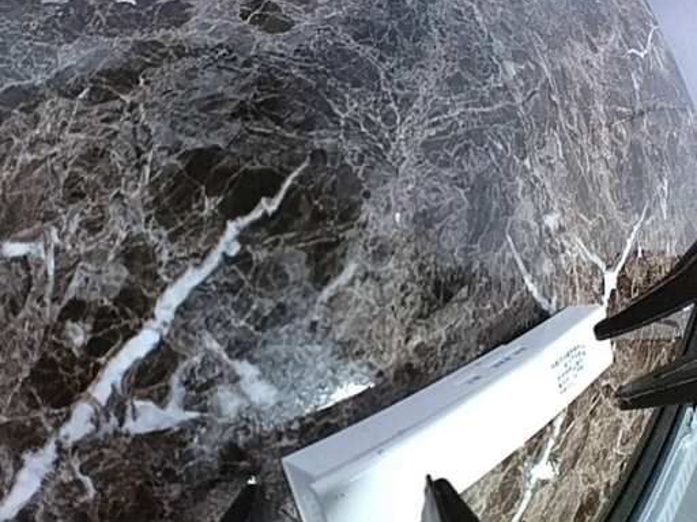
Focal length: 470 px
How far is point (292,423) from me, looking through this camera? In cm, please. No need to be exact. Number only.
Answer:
13
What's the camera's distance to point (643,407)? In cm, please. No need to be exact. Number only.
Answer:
12
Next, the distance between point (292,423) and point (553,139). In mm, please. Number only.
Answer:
194
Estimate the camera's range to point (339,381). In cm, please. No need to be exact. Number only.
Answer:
14
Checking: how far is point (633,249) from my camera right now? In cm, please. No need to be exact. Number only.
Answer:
27
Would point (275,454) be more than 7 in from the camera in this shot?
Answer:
nope
